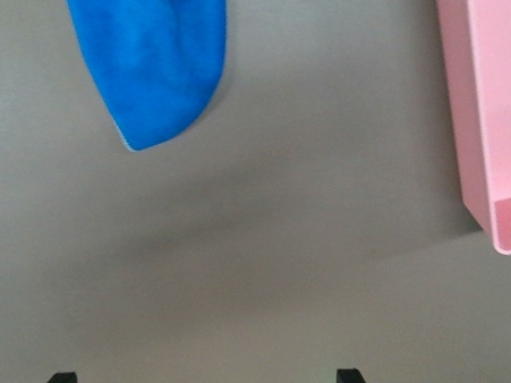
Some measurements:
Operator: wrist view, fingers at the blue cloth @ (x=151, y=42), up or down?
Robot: Up.
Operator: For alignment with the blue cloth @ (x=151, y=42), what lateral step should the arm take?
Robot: 7.7 centimetres to the left.
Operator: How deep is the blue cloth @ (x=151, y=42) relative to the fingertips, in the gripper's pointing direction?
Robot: 31.7 centimetres.
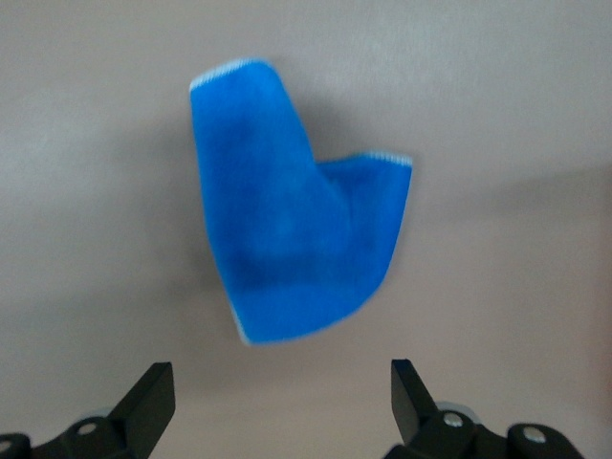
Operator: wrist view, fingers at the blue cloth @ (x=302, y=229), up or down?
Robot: Up.
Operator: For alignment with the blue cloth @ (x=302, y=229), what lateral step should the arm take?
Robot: 0.8 centimetres to the right.
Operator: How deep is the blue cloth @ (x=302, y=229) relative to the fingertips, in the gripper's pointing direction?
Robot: 12.6 centimetres.
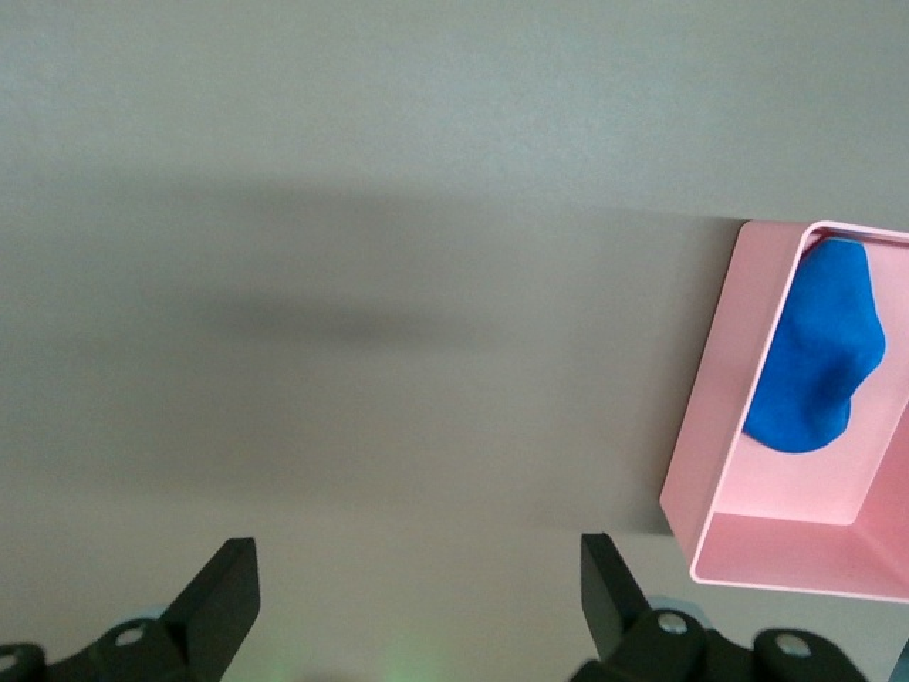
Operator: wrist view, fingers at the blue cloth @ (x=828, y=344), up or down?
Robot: Up.
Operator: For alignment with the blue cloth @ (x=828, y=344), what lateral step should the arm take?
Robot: 32.5 centimetres to the right.
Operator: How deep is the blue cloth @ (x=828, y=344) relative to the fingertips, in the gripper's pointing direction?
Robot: 29.5 centimetres.
